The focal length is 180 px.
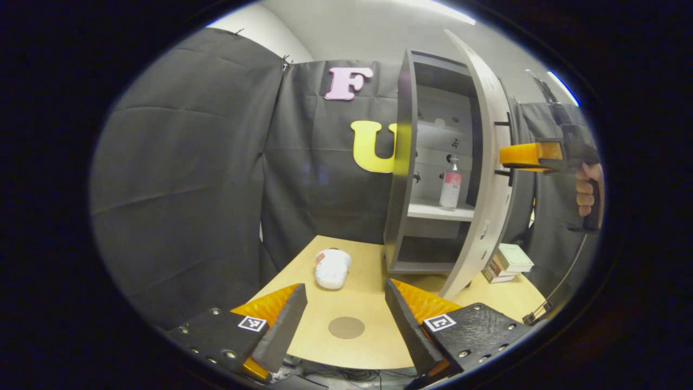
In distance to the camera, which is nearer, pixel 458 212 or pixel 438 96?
pixel 458 212

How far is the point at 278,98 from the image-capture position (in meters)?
0.892

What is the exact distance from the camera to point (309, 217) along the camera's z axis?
40.09 inches

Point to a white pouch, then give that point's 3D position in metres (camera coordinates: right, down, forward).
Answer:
(331, 268), at (-0.047, 0.279, 0.563)

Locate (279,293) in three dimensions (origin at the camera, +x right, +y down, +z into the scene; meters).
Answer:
(-0.056, 0.092, 0.119)

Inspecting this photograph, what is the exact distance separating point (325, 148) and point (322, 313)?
88.9cm

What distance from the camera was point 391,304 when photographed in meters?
0.120

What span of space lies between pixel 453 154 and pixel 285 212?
3.230ft

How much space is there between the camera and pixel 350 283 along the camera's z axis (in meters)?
0.614

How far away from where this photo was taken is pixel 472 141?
629mm

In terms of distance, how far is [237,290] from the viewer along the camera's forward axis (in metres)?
0.752

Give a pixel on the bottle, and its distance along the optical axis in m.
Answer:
(450, 186), 0.500 m

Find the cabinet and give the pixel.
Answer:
[403,179]

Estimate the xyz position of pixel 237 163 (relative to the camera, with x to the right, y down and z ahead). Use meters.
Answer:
(-0.558, -0.206, 0.762)

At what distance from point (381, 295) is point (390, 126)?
0.930 m

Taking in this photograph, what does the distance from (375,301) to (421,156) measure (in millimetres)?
699

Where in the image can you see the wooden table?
[373,340]

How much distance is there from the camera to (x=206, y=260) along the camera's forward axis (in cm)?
59.4

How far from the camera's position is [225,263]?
704 mm

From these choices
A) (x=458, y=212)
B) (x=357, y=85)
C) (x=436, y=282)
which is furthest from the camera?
(x=357, y=85)

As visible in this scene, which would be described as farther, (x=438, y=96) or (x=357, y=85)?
(x=357, y=85)

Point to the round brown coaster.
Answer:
(347,327)
